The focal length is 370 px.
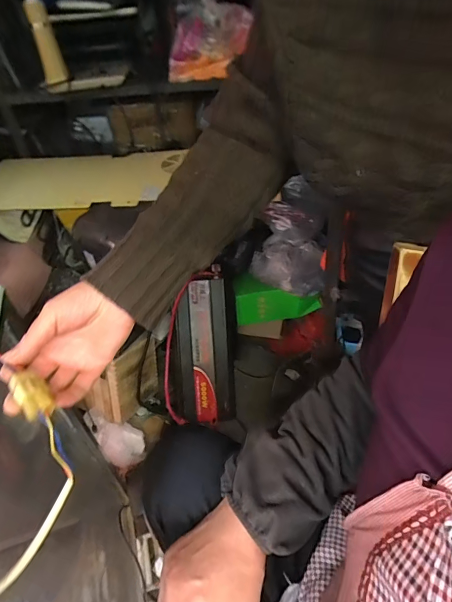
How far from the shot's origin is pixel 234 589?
33.8 centimetres

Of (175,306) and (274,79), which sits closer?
(274,79)

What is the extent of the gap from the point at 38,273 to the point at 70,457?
0.538 meters

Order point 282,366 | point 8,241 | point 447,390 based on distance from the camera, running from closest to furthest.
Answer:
point 447,390 < point 8,241 < point 282,366

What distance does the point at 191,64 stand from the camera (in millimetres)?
1193

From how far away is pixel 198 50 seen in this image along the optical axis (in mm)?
1163

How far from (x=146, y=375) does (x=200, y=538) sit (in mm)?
824

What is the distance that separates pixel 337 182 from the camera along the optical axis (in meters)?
0.383

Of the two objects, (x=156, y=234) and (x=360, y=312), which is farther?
(x=360, y=312)

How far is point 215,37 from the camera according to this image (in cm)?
116.0

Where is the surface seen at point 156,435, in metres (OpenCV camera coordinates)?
(-0.212, 0.409, 1.132)

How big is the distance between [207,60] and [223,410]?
3.655 ft

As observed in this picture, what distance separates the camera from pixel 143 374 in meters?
1.148

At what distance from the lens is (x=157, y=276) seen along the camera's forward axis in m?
0.363

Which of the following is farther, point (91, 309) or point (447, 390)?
point (91, 309)

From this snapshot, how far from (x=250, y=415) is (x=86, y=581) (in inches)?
27.38

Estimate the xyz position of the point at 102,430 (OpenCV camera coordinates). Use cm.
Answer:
(-36.7, 38.6, 110.7)

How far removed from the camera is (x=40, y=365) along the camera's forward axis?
355 millimetres

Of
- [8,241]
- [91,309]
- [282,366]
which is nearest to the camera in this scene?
[91,309]

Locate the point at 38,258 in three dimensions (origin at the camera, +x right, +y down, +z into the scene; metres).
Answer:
(-0.567, -0.129, 1.121)

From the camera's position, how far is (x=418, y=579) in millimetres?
179

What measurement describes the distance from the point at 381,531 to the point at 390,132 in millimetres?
329

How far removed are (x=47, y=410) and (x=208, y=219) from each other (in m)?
0.228
